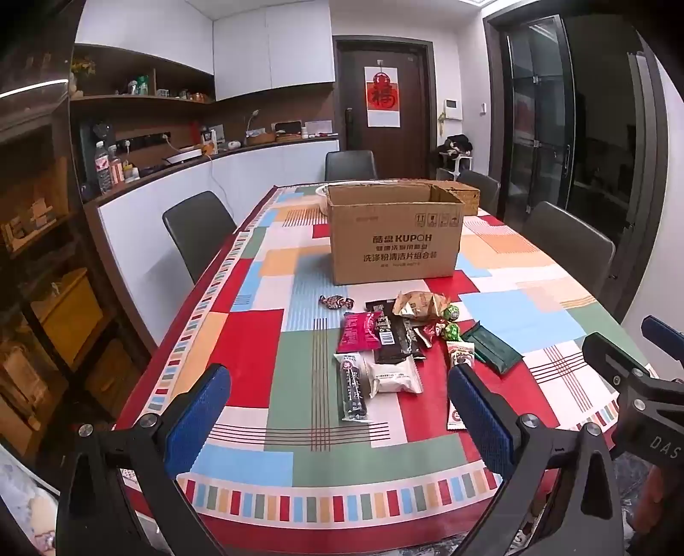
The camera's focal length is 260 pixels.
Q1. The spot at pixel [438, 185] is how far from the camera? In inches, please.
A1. 30.9 in or so.

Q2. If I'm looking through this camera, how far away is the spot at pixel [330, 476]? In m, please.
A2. Roughly 0.206 m.

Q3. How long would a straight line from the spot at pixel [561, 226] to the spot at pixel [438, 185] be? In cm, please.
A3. Approximately 44.0 cm.

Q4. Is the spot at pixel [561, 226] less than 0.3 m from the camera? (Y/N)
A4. N

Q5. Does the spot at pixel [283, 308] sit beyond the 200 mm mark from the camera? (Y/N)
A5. Y

